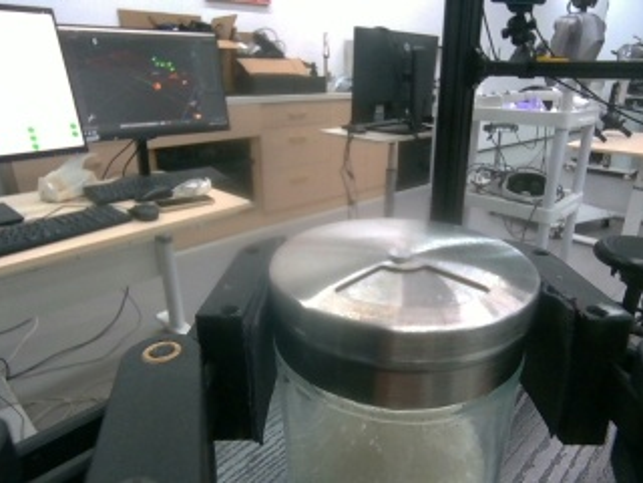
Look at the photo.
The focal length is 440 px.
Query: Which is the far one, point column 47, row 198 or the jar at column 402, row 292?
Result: point column 47, row 198
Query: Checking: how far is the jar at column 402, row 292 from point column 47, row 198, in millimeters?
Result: 1491 mm
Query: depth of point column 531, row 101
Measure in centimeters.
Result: 149.4 cm
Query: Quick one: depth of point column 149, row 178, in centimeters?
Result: 147.1 cm
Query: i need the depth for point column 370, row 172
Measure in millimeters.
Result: 3035 mm
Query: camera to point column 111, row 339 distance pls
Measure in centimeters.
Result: 186.5 cm
